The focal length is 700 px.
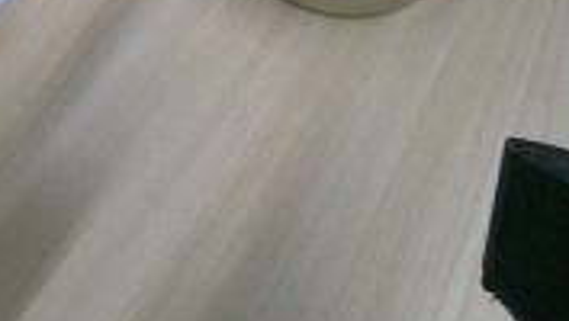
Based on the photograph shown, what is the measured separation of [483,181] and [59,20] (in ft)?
0.387

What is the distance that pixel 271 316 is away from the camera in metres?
0.162

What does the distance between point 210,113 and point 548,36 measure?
9.9 cm

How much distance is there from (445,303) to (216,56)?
0.083 metres

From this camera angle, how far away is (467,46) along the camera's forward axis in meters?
0.203

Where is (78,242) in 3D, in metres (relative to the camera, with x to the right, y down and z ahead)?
(-0.048, 0.019, 0.159)

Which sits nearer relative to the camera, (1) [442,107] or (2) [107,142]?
(2) [107,142]

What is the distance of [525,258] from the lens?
3.78 inches

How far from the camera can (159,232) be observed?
164 mm

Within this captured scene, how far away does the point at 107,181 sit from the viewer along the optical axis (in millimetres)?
167

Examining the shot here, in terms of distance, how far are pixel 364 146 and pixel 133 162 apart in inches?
2.32

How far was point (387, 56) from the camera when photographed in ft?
0.646

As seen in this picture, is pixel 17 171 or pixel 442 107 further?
pixel 442 107

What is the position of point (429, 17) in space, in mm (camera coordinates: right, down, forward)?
(40, -40, 205)

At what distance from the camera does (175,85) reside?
181 millimetres

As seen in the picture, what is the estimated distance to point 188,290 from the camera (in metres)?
0.160

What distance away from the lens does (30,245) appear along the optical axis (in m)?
0.157

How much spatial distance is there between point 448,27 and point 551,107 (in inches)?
1.34

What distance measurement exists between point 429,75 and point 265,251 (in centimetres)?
6.8

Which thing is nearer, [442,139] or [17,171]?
[17,171]

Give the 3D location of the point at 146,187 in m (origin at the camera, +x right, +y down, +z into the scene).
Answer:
(-0.034, 0.007, 0.168)
